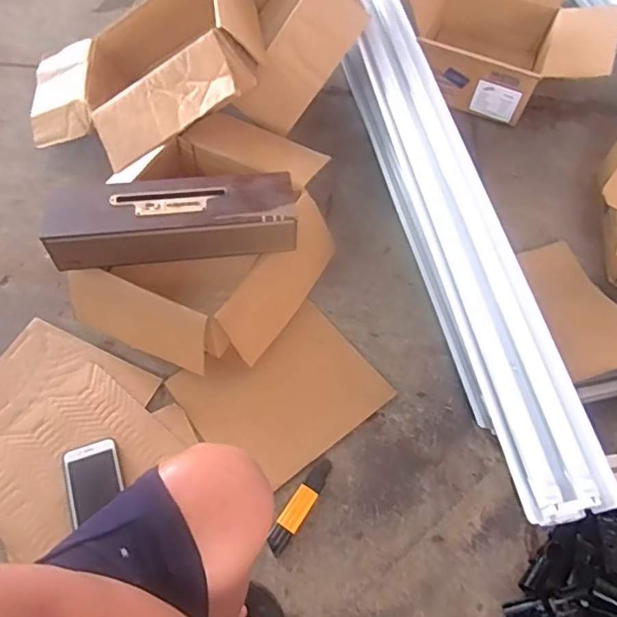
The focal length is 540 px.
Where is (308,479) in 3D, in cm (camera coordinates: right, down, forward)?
(0.1, 26.4, 83.6)

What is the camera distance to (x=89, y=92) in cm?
113.0

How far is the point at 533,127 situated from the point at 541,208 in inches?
9.82

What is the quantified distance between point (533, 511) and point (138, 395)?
23.93 inches

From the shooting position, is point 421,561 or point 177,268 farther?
point 177,268

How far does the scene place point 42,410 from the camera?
874mm

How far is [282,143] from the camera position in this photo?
1034mm

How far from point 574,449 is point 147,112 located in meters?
0.899

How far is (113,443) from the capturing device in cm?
84.6

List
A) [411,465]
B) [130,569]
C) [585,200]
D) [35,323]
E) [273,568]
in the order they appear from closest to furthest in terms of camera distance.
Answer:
[130,569]
[273,568]
[411,465]
[35,323]
[585,200]

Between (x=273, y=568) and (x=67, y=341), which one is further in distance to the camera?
(x=67, y=341)

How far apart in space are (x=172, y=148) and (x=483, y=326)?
2.124 feet

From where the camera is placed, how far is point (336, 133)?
124.4 cm

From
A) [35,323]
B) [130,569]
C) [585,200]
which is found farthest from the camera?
[585,200]

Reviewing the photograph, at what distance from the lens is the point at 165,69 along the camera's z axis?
100.4 cm

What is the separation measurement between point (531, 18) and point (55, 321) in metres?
1.363

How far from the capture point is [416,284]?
3.381 feet

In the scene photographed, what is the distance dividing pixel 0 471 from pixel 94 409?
15.8 cm

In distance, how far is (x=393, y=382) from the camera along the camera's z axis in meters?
0.929

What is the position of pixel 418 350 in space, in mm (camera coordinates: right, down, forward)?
(196, 75, 967)

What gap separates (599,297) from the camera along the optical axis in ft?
3.177

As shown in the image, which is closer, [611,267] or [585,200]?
[611,267]

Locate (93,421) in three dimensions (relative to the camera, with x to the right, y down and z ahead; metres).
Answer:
(-0.343, 0.181, 0.867)
